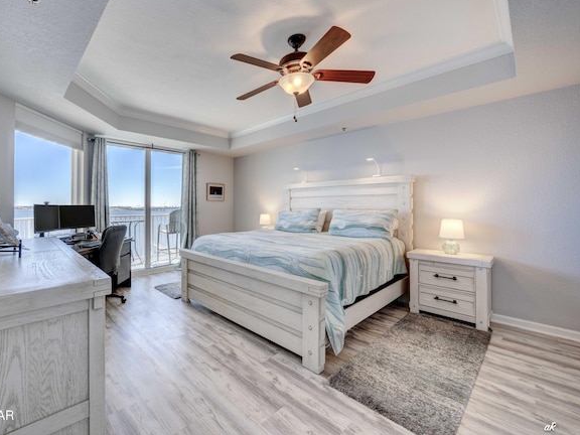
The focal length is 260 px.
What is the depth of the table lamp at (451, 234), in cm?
282.6
